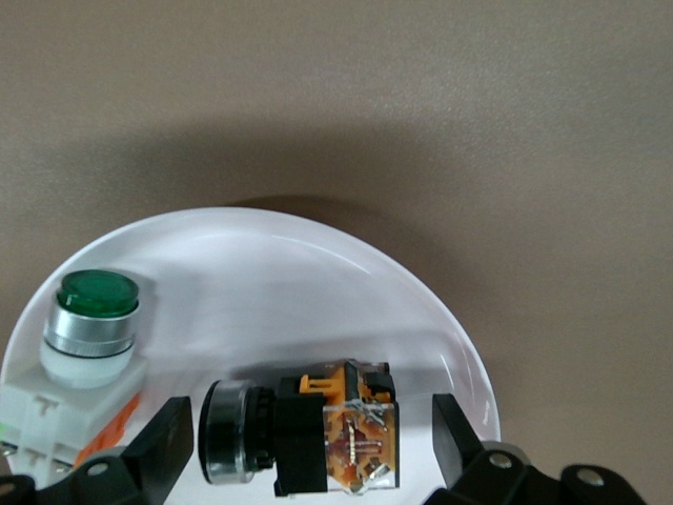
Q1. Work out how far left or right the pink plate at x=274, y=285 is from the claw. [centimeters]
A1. 1.3 centimeters left.

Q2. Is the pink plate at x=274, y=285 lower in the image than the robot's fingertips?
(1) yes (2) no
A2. (2) no

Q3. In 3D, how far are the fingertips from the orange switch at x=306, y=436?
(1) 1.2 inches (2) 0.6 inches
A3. (1) 1.2 inches

